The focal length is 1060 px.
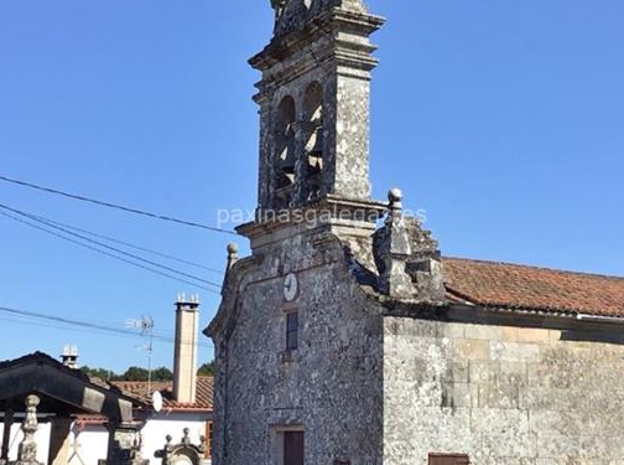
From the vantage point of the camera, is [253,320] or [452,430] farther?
[253,320]

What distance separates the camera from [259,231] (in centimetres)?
1867

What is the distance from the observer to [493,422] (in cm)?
1604

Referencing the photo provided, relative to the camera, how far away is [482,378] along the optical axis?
16.0 metres

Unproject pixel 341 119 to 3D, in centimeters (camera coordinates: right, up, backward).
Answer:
(46, 178, -1675)

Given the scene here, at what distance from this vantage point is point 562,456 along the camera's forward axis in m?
16.6

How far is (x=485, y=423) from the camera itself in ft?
52.4

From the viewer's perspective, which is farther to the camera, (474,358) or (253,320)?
(253,320)

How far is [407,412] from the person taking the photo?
15312 mm

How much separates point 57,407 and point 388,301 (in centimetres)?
992

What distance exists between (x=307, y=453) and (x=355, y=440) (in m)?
1.37

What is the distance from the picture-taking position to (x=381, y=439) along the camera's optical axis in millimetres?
15055

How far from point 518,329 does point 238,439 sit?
17.8 ft

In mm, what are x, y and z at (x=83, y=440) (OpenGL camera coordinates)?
(-8673, -7898, -40558)

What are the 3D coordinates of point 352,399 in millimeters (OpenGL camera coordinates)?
(601, -2484, -15825)

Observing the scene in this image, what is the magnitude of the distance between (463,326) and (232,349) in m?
5.13

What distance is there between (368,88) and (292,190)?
84.5 inches

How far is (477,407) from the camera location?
52.2 ft

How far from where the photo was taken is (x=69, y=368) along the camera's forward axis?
20668 mm

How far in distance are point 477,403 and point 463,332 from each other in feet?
3.50
